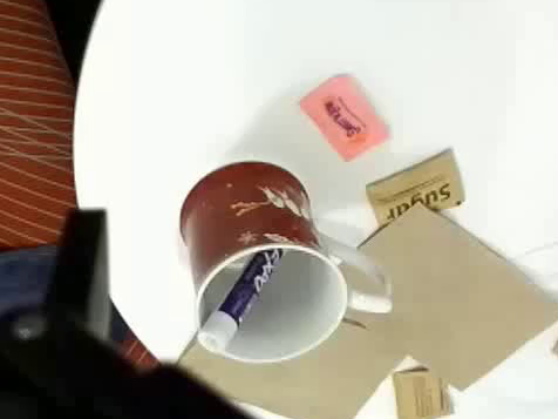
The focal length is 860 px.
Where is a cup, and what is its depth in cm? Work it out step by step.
Pixel: (244, 215)
Opposite edges: (228, 166), (315, 345)
Size in pixels = √((315 - 228)² + (345 - 166)²) = 199 px
True size ≈ 12.6 cm
Depth = focal length · true size / size in pixels = 860 · 12.6 / 199 = 54.5 cm
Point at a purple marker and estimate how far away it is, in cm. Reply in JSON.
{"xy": [218, 329], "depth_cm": 50.7}
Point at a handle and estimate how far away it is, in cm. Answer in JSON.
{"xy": [374, 303], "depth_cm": 53.8}
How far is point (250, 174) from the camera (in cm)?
56.3
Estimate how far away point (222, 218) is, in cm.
53.1
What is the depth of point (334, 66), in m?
0.539
